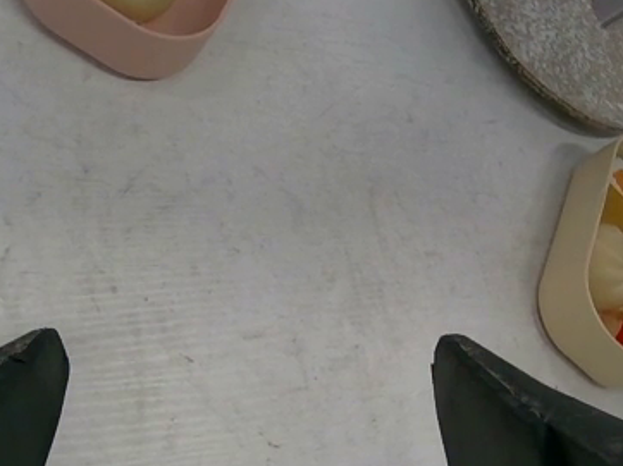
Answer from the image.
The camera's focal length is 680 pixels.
depth diff the point at [303, 73] - the point at [61, 331] - 0.136 m
distance camera to the point at [136, 361] - 0.294 m
depth reading for the point at [422, 193] - 0.433 m
d_depth(the point at [472, 36], the point at [455, 456]) - 0.395 m
distance from camera to the point at [260, 233] - 0.356 m
measured distance the point at [61, 331] to the point at [136, 361] - 0.036 m
